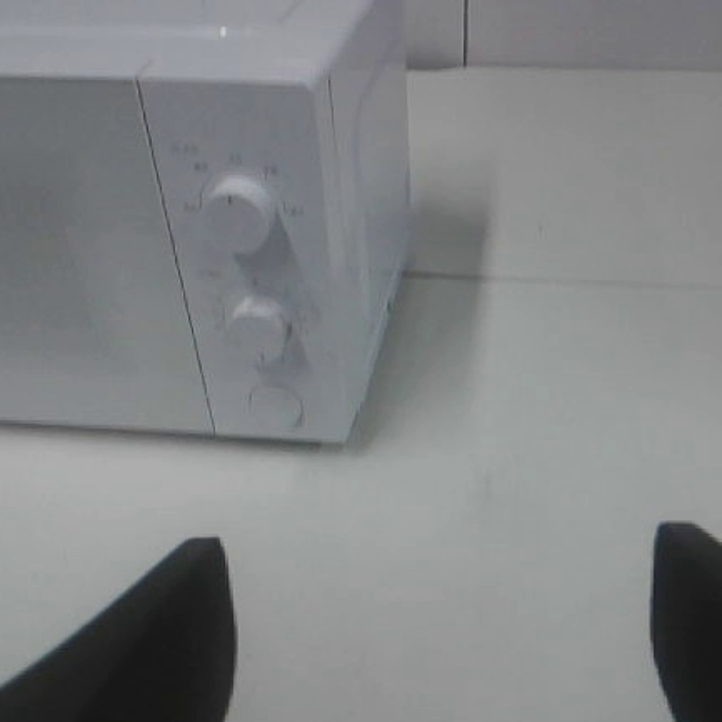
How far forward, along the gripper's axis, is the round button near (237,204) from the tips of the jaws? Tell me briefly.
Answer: 0.343 meters in the pointing direction.
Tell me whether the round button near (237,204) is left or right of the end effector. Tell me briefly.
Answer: left
